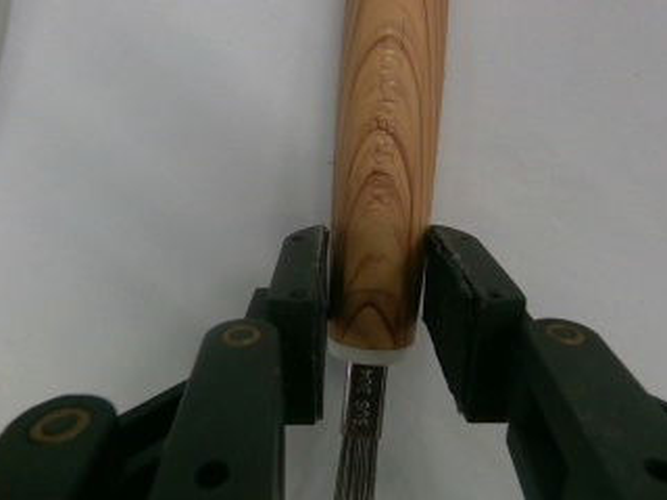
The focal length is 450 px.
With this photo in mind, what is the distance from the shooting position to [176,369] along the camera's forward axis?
128 millimetres

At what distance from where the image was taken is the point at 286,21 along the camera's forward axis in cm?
10.9

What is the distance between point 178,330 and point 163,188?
3.9 cm

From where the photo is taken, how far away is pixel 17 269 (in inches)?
4.87

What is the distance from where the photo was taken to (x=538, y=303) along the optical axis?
0.120 metres

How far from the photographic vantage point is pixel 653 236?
0.378 ft

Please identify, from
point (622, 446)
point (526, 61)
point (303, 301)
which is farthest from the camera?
point (526, 61)

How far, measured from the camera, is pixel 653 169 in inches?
4.41

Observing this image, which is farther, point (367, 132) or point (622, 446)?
point (367, 132)

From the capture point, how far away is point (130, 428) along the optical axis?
63 millimetres

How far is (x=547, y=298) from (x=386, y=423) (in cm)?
5.7

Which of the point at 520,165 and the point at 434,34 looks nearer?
the point at 434,34

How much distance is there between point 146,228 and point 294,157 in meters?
0.043

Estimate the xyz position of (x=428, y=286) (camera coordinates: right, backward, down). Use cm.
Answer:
(2.0, -9.4, 0.8)

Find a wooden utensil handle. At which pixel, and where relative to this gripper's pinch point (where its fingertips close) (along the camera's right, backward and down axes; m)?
(384,157), offset (-0.004, 0.028, -0.024)

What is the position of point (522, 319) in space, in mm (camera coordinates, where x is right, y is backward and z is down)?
(30, -72, 11)

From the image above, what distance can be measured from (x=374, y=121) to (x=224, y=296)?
65mm

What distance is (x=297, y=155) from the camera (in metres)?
0.115
